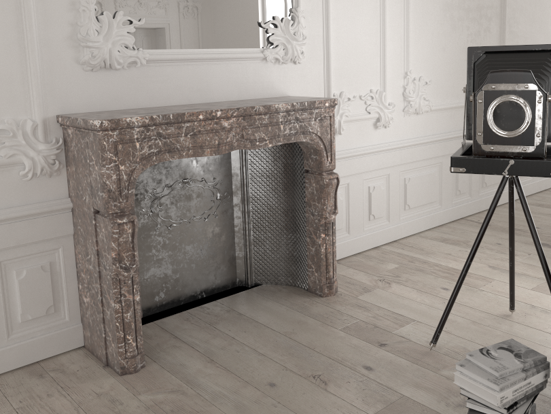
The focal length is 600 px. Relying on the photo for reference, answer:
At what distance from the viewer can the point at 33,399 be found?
9.34 feet

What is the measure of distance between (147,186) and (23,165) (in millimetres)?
749

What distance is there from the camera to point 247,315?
3.61 meters

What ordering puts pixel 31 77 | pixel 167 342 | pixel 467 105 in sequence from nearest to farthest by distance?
pixel 31 77
pixel 467 105
pixel 167 342

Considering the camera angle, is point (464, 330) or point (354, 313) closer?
point (464, 330)

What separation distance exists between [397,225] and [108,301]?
2.63 m

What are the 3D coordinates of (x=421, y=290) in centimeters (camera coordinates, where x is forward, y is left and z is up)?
(386, -94, -53)

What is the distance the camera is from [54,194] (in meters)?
3.09

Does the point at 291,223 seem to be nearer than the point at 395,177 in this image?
Yes

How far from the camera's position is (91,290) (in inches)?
122

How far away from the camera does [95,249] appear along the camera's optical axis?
9.76ft

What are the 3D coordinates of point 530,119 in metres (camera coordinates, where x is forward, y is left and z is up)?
(2.59, -1.13, 0.39)

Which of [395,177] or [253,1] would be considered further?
[395,177]

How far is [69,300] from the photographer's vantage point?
3.24 meters

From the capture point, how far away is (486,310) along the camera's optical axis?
3532 millimetres

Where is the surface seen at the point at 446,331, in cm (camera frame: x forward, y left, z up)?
(330, -93, -67)

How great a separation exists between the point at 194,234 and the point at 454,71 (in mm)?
2763

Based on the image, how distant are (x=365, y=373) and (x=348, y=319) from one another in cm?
60

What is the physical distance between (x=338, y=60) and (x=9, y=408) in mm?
2872

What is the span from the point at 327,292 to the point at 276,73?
1.44 metres

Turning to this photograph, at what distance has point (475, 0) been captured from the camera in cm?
511

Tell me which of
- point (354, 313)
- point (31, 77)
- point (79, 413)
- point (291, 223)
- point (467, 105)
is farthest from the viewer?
point (291, 223)

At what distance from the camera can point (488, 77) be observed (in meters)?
2.62
